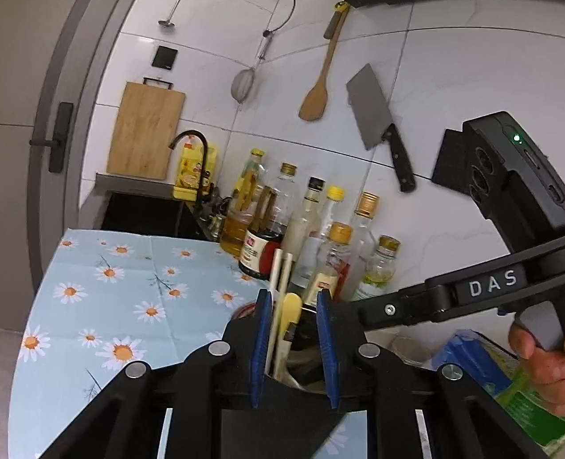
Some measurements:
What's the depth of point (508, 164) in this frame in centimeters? The estimated depth of point (508, 164) from the camera is 9.9 centimeters.
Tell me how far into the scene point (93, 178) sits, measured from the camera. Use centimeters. The range from the camera to point (93, 178) is 90.5 centimeters.
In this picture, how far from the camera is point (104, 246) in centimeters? The depth at point (104, 246) is 51.0 centimeters.
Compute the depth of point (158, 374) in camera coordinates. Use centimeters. The photo places point (158, 374) at a depth of 7.1 centimeters.
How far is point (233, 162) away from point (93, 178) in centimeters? Point (233, 162) and point (93, 178) are 59.2 centimeters apart.
